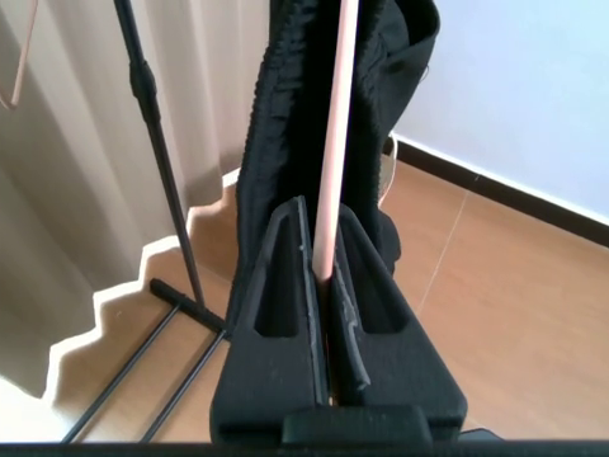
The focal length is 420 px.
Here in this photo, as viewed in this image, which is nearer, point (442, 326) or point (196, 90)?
point (196, 90)

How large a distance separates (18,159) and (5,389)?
714mm

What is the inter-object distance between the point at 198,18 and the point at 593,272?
1458mm

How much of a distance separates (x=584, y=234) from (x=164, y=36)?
151.9cm

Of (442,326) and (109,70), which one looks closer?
(109,70)

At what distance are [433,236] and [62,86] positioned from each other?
1235mm

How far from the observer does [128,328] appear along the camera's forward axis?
1.196 metres

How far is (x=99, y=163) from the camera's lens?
2.789ft

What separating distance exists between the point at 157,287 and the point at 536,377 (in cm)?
113.4

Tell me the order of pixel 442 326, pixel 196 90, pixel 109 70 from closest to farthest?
1. pixel 109 70
2. pixel 196 90
3. pixel 442 326

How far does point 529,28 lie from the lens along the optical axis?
1.220 meters

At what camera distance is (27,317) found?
871mm

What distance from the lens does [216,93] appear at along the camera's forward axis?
1048 mm

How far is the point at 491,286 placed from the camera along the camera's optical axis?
4.505 feet

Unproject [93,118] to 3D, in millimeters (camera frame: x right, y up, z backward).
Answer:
(-415, 216, -784)

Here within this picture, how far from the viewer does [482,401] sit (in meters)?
1.114

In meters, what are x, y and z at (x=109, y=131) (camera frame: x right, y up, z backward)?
(-0.402, 0.200, -0.825)

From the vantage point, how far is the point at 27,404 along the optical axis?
103.0cm

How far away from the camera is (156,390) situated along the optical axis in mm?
1100

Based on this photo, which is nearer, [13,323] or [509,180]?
[13,323]

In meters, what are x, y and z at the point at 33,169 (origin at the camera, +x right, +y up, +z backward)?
(-0.503, 0.110, -0.733)

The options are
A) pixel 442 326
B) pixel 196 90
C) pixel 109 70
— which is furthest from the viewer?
pixel 442 326

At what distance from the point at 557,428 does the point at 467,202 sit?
2.626 feet
